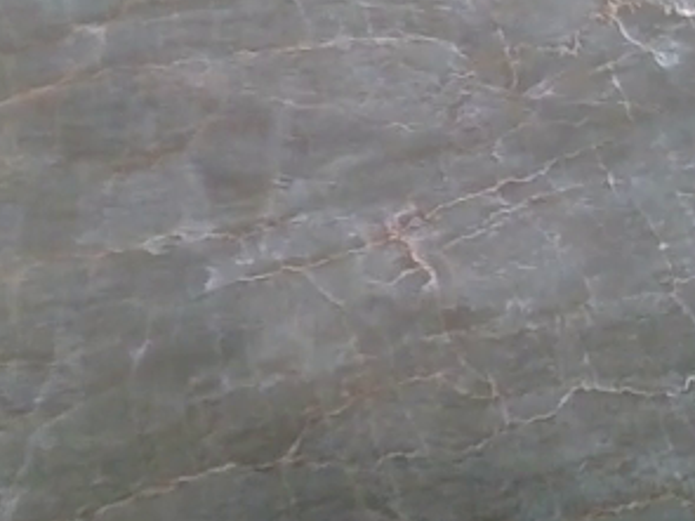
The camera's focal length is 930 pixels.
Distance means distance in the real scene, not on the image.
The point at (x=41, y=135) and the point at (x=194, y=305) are 7.2 centimetres apart.
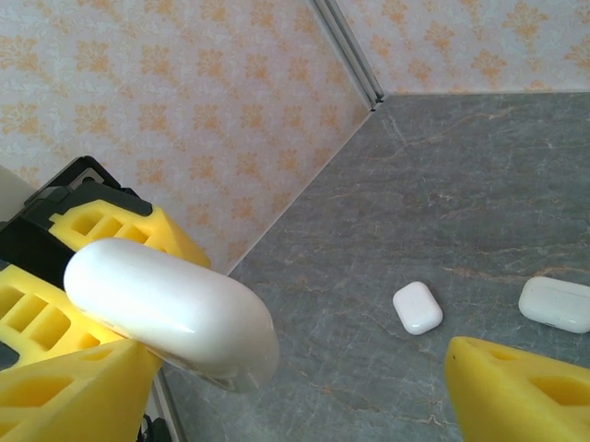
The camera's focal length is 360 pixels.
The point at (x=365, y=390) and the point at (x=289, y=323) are 16.0 centimetres apart.
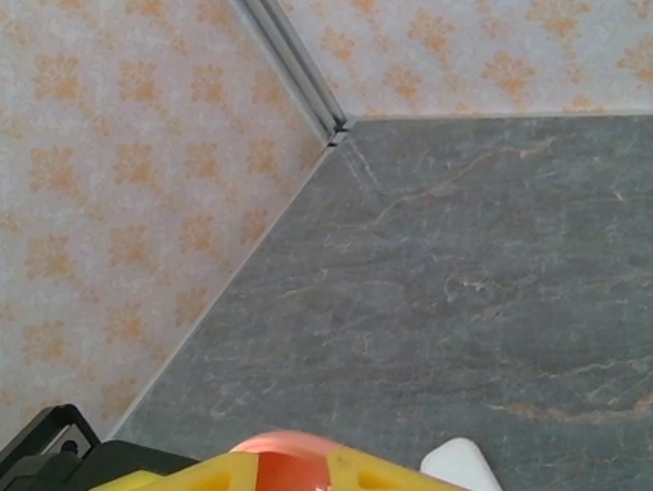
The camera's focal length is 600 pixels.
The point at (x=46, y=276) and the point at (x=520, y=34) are 55.4 centimetres apart.
